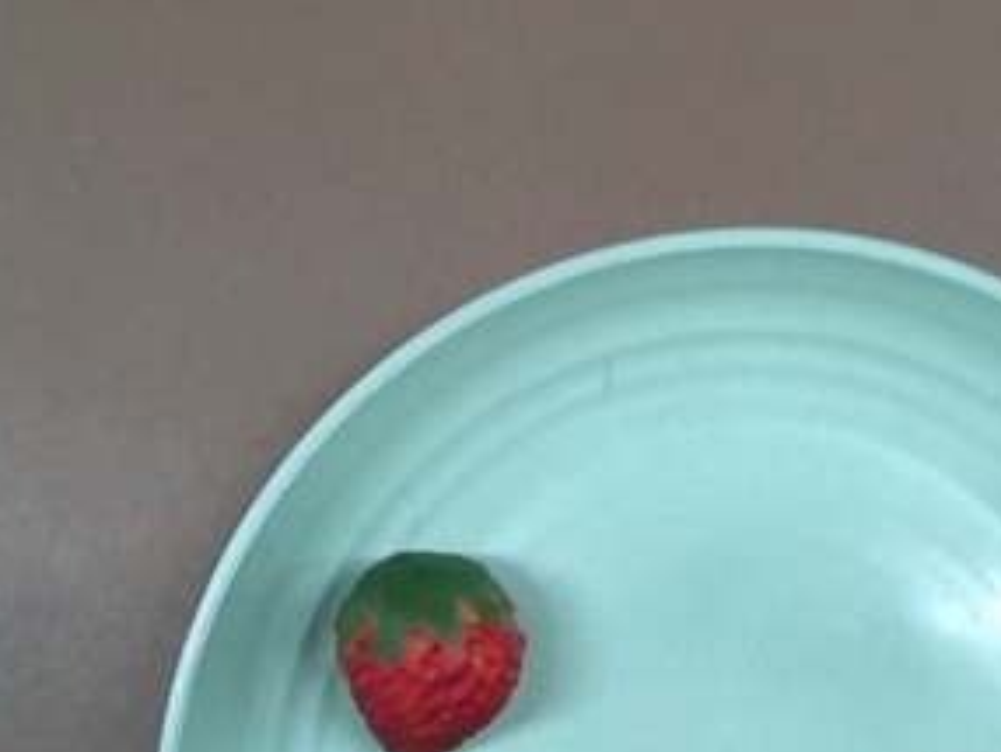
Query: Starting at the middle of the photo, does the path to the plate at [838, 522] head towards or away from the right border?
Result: towards
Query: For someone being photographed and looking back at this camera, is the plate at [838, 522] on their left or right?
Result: left
